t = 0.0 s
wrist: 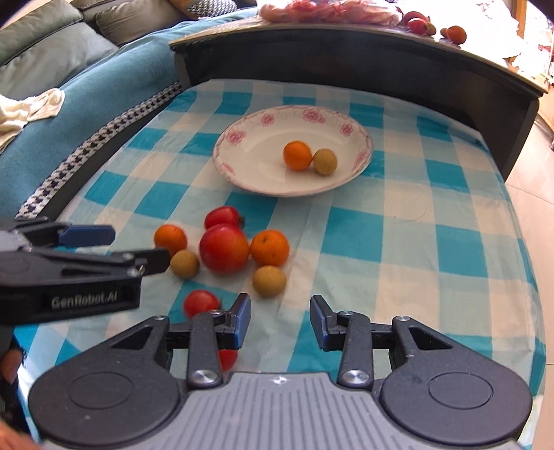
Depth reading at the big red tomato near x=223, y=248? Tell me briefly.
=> Roughly 200 mm.
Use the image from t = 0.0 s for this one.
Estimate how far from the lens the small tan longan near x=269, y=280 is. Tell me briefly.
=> That's 196 mm.
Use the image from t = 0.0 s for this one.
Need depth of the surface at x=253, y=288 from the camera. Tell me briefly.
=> Close to 202 mm.
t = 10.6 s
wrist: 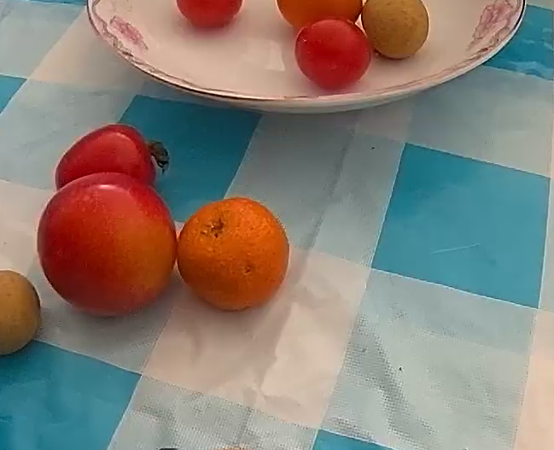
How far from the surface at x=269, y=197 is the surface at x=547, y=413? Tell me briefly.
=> About 115 mm, straight-line.
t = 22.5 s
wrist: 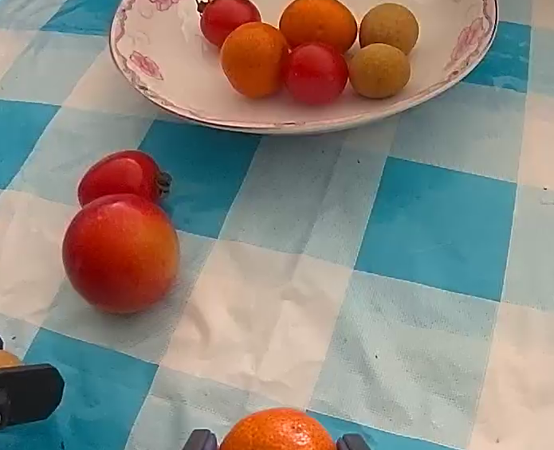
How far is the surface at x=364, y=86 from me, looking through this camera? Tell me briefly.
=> 245 mm or so.
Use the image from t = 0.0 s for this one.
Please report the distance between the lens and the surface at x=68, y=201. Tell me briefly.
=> It's about 282 mm away.
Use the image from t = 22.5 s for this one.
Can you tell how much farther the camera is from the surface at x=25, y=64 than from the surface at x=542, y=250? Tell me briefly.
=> Looks like 106 mm.
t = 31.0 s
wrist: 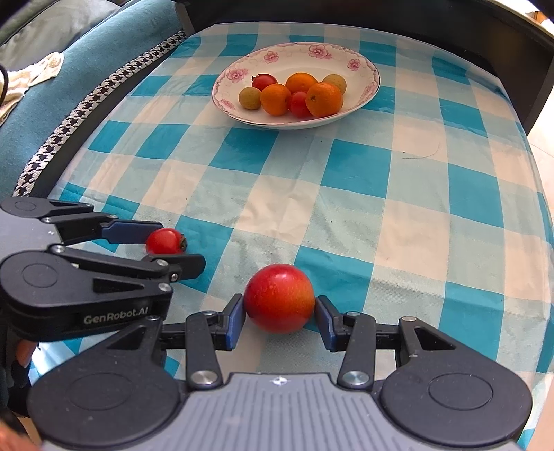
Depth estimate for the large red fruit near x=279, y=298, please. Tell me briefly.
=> Its depth is about 122 mm.
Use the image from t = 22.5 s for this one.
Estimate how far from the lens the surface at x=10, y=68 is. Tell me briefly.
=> Somewhere near 315 mm.
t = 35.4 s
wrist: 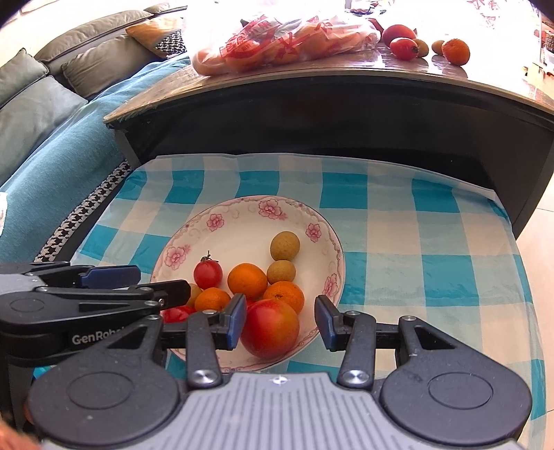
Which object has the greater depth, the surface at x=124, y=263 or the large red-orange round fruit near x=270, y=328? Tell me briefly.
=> That's the surface at x=124, y=263.
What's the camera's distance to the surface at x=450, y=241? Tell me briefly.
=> Around 221 mm.
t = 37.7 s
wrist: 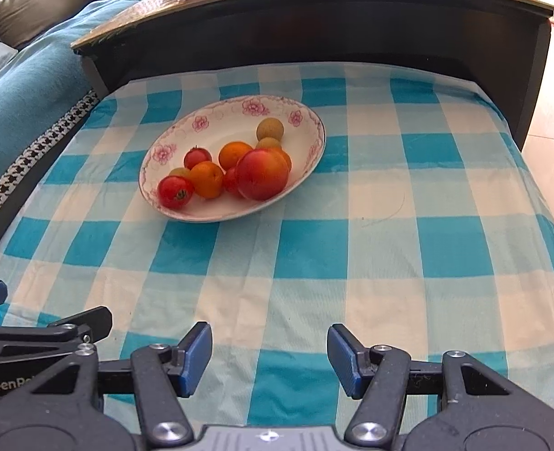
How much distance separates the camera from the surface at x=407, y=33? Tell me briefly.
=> About 334 mm.
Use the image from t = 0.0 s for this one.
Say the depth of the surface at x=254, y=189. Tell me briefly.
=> Depth: 232 mm.
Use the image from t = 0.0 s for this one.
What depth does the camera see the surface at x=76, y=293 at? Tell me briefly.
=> Depth: 87 mm.
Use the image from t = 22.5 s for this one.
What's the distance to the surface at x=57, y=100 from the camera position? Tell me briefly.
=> The depth is 293 mm.
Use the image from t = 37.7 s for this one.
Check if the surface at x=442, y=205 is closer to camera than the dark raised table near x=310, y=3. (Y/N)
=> Y
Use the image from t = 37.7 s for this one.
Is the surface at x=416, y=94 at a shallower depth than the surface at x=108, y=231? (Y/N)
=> N
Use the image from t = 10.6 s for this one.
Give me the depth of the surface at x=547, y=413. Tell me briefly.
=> 166 mm, roughly.
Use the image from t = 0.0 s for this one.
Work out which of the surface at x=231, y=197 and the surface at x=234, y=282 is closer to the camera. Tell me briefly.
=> Closer: the surface at x=234, y=282
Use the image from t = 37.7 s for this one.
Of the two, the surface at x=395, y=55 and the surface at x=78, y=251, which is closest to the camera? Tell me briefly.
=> The surface at x=78, y=251, it seems.
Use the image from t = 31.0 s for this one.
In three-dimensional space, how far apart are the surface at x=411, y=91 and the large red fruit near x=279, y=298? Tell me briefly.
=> Best guess: 285 mm.
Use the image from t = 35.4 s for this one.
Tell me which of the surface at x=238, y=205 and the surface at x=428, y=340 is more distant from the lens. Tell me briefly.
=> the surface at x=238, y=205
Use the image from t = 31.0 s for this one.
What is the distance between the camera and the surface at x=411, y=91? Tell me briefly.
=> Maybe 241 mm.
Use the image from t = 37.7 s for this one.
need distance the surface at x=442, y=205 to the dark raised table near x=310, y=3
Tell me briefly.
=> Roughly 262 mm.
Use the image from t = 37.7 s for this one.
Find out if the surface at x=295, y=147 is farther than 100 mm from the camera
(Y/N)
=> Y
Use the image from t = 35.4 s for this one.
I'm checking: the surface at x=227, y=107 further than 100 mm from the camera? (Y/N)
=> Y
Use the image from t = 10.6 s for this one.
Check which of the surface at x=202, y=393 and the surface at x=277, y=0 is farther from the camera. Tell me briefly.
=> Farther: the surface at x=277, y=0
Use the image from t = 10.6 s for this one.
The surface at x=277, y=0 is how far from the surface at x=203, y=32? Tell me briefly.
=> Roughly 35 mm.
